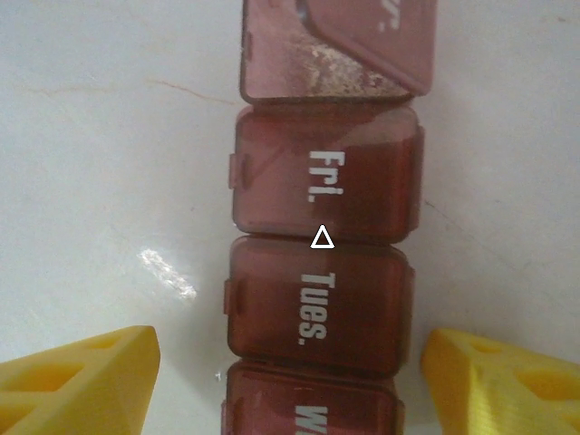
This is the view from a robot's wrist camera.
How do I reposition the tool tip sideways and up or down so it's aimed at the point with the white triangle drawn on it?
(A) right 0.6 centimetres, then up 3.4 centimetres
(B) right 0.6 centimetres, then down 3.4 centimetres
(A) right 0.6 centimetres, then up 3.4 centimetres

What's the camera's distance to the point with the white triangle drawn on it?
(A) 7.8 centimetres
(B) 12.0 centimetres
(A) 7.8 centimetres

